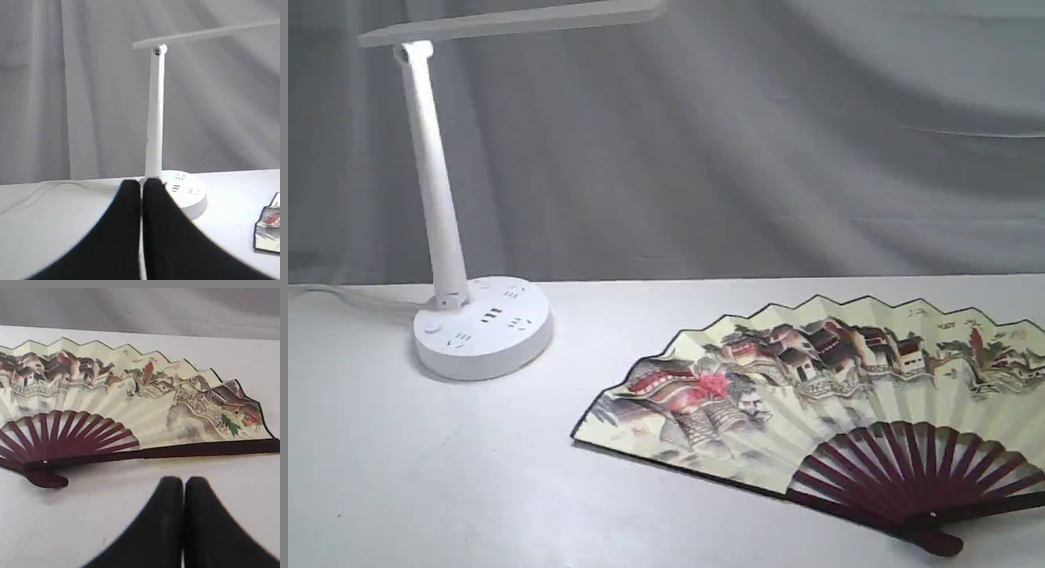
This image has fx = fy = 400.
Question: At what distance from the camera does the surface at (27, 561) appear?
A: 7.8 in
B: 1.7 in
C: 16.5 in
D: 3.7 in
Answer: C: 16.5 in

Question: Please estimate how far the surface at (154, 543) lies from the surface at (27, 561).
A: 14.8 in
B: 3.4 in
C: 7.1 in
Answer: A: 14.8 in

Question: distance from the surface at (71, 300) to the surface at (26, 562)?
A: 47.2 in
B: 135.3 in
C: 27.9 in
D: 79.9 in
Answer: A: 47.2 in

Question: Compute the depth of the surface at (76, 554) in camera coordinates.
A: 16.7 in
B: 29.0 in
C: 9.6 in
Answer: A: 16.7 in

